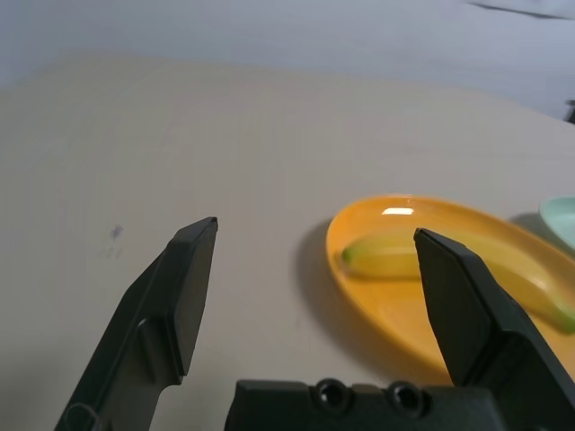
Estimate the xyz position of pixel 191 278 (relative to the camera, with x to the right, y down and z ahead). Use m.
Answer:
(-0.026, 0.016, 0.095)

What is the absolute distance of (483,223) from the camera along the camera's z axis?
0.954ft

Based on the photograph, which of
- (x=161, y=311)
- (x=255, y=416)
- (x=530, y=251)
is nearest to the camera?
(x=255, y=416)

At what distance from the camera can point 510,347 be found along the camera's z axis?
77mm

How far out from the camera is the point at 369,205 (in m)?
0.292

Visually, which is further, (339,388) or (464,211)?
(464,211)

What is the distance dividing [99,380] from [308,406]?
0.038 meters

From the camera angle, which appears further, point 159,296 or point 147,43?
point 147,43

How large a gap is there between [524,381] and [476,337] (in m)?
0.012

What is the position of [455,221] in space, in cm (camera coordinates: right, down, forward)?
(14.2, 0.3, 29.7)

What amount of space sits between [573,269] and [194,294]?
0.276m

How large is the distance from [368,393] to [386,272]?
0.182 m

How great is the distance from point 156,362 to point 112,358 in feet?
0.053

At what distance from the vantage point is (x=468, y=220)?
0.969ft

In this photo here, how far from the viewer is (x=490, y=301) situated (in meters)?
0.084

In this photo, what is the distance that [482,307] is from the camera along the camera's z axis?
0.273 ft

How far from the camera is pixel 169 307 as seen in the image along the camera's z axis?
0.260ft

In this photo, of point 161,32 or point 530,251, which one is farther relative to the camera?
point 161,32

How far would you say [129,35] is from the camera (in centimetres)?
66.6

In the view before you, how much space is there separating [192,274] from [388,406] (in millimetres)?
59

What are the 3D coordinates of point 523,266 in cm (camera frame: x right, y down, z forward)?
(17.0, 3.5, 25.3)

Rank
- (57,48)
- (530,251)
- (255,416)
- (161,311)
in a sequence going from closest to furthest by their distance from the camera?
(255,416)
(161,311)
(530,251)
(57,48)

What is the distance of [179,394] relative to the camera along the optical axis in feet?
0.513
